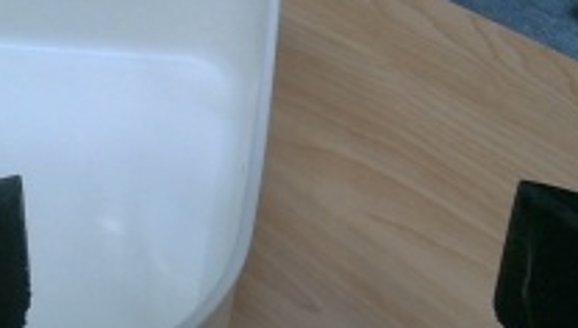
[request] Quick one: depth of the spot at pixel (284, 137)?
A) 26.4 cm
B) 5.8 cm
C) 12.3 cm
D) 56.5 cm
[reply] A) 26.4 cm
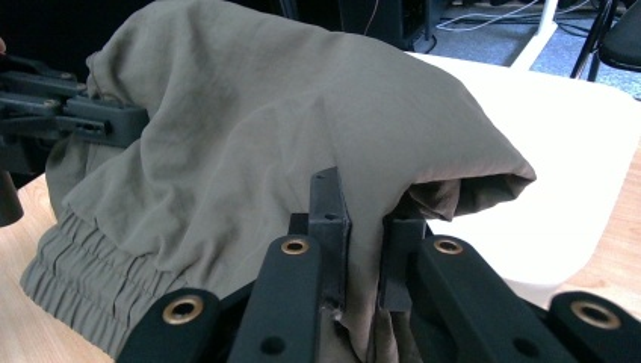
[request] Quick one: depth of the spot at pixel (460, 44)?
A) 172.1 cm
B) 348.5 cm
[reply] A) 172.1 cm
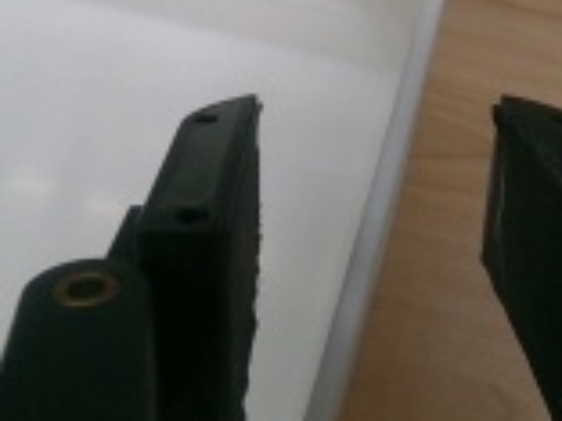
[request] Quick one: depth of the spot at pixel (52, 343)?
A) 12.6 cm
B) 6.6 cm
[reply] B) 6.6 cm
